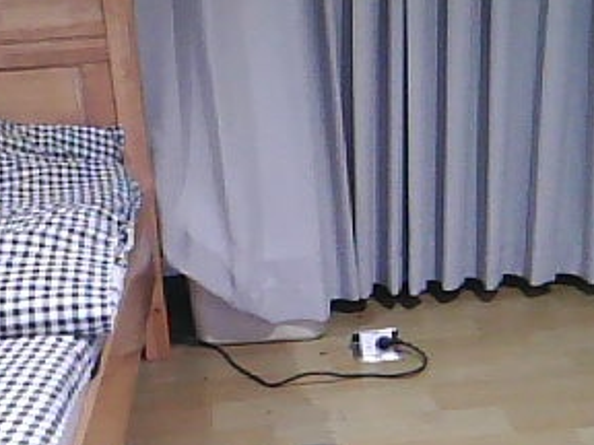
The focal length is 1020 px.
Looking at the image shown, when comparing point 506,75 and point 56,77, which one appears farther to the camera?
point 506,75

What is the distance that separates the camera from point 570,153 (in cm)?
267.2

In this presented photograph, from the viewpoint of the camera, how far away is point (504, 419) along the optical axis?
6.937ft

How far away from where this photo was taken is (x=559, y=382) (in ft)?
7.451

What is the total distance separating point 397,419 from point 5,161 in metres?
0.981

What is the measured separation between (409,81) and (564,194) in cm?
52.8

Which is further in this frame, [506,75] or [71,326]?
[506,75]

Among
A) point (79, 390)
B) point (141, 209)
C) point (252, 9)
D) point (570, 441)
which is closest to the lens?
point (79, 390)

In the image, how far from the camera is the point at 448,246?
8.820 feet

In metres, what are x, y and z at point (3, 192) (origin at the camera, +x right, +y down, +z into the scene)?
(-0.588, -0.060, 2.048)

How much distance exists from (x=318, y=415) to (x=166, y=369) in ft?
1.469

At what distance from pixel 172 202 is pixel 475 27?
2.843 feet

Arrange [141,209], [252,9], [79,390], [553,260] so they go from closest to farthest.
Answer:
[79,390], [141,209], [252,9], [553,260]

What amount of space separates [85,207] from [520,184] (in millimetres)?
1319

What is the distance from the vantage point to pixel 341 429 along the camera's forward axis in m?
2.109

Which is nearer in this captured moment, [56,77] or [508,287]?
[56,77]

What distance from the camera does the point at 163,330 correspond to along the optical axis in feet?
8.093

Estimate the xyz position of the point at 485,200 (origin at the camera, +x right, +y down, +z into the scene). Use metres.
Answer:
(0.491, -0.056, 2.673)

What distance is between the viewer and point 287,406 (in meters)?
2.213

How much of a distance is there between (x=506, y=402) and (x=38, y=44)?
128.5cm

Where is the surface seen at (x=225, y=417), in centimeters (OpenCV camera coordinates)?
(-15.2, 42.0, 218.3)

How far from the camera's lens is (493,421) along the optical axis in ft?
6.914

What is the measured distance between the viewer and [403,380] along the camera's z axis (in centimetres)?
231.1
